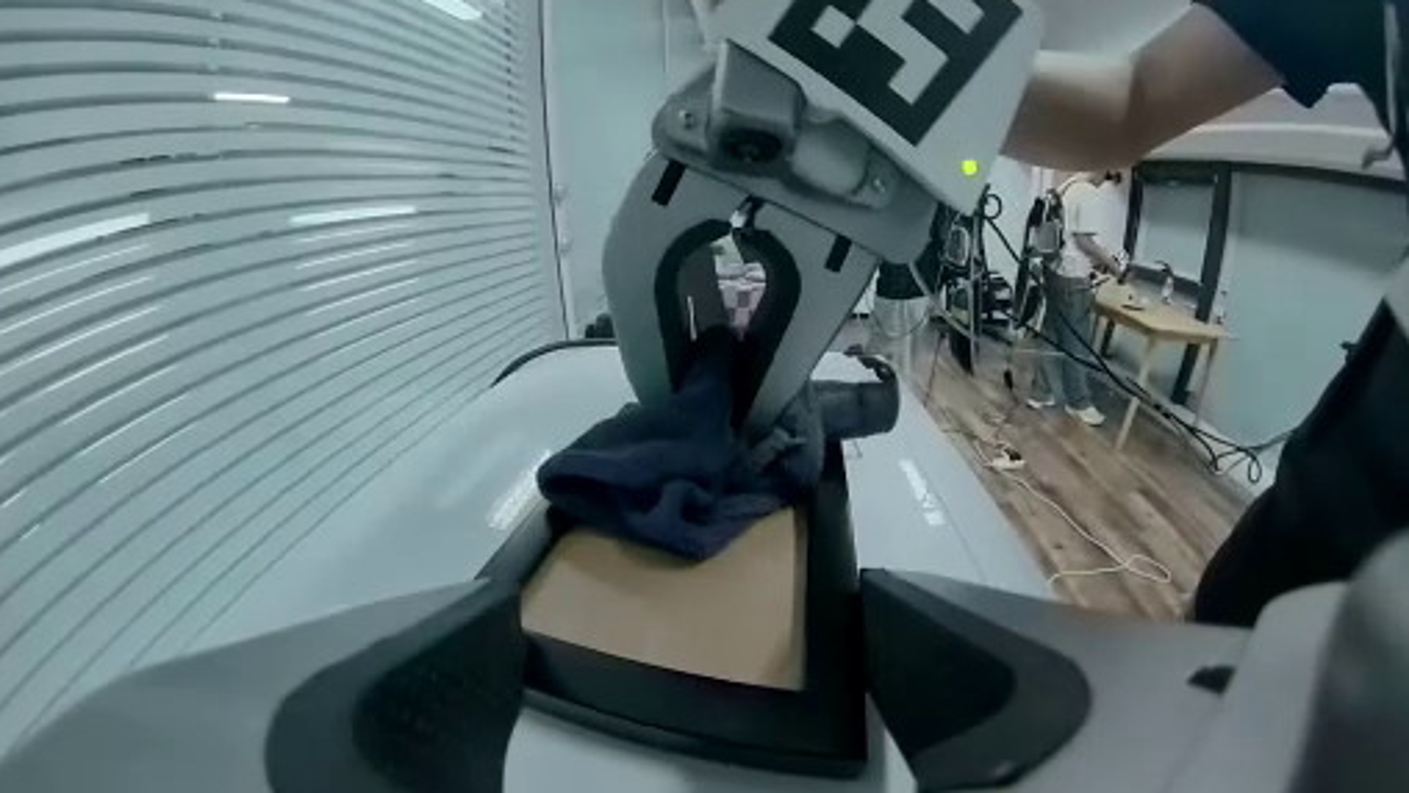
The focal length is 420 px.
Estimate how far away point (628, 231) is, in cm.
14.3
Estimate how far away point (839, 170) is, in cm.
12.0
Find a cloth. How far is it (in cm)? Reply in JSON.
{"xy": [669, 475], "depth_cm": 13.1}
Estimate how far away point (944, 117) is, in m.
0.093
